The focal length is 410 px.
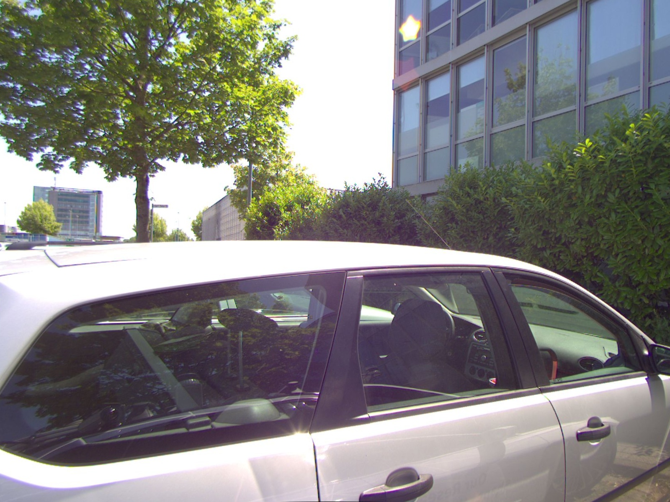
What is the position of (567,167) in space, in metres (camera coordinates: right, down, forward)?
(3.03, -1.05, 5.39)

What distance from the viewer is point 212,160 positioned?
11619 mm

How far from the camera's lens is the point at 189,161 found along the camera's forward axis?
11662 mm

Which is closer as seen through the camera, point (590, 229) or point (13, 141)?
point (590, 229)

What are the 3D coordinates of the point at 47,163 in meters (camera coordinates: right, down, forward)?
(-7.05, -2.06, 10.12)

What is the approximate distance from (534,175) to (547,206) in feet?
2.18

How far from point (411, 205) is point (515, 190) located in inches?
101

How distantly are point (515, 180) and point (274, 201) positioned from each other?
8.33 meters

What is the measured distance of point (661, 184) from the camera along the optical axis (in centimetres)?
440

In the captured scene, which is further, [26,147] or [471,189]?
[26,147]

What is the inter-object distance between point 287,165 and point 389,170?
6311mm

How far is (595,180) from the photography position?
4.83m

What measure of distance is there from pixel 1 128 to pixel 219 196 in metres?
50.9

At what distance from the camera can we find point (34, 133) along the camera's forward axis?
872cm

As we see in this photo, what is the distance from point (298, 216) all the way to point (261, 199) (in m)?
1.99

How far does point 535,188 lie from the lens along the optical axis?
557 centimetres

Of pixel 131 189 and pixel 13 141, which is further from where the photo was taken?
pixel 13 141

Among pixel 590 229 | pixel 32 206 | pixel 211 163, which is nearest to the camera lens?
pixel 590 229

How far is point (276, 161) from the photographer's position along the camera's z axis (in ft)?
62.6

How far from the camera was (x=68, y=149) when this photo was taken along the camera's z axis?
9441mm

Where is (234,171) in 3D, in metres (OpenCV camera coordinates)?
(-4.69, -3.53, 19.18)

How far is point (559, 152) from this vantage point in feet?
17.2

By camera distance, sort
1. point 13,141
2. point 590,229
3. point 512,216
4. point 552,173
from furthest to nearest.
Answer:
point 13,141 > point 512,216 > point 552,173 > point 590,229
